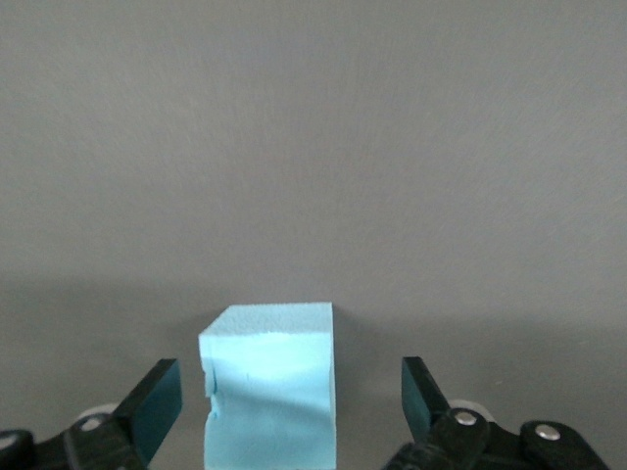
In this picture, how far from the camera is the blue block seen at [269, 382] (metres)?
0.160 metres
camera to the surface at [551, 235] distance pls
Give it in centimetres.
21.8 centimetres
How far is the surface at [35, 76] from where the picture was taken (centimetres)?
21.6 centimetres
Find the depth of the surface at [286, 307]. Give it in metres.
0.213 metres
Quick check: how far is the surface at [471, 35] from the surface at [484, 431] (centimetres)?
20.5 centimetres
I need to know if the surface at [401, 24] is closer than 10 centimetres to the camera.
no
